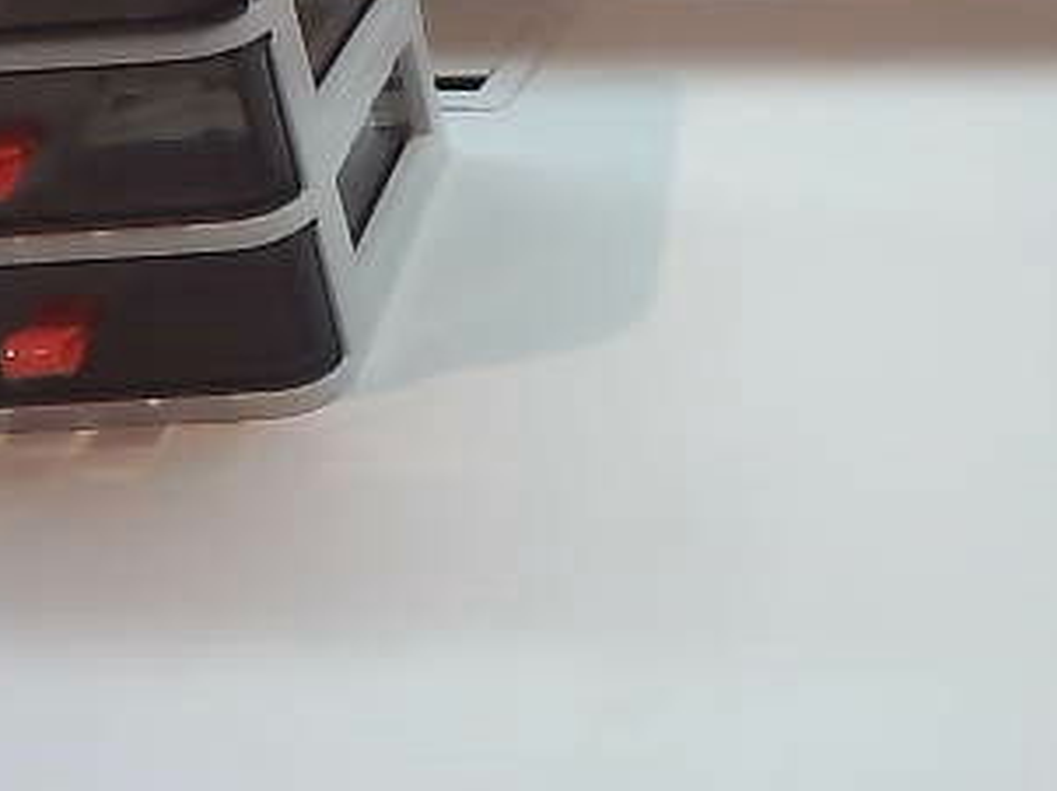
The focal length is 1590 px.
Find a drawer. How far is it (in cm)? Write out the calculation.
Position in the image: (169, 138)
Opposite edges: (9, 74), (24, 234)
Apparent span = √((24 − 9)² + (234 − 74)²) = 161 px
True span ≈ 4.0 cm
Distance = focal length × true span ÷ apparent span = 1590 × 4.0 ÷ 161 = 39.5 cm
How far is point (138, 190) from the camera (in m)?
0.383
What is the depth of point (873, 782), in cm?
29.1
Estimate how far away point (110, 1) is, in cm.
35.8
